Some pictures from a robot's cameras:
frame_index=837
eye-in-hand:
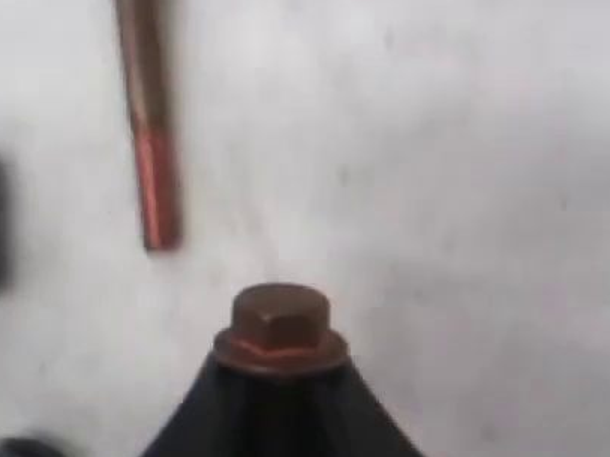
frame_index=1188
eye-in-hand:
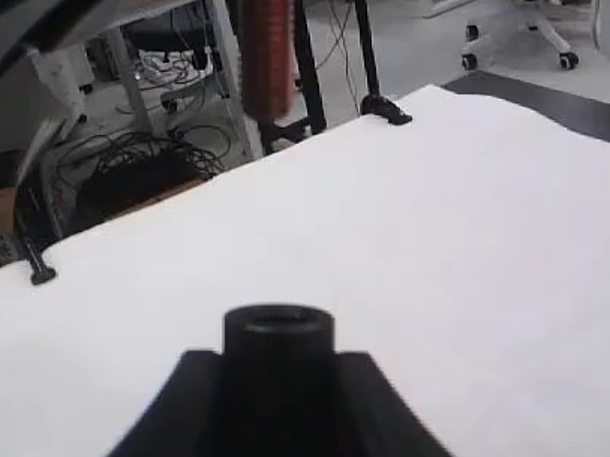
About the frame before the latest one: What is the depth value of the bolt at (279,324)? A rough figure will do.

Close to 110 mm.

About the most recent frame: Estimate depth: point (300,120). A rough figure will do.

2596 mm or so.

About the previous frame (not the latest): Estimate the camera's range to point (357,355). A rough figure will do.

About 183 mm from the camera.

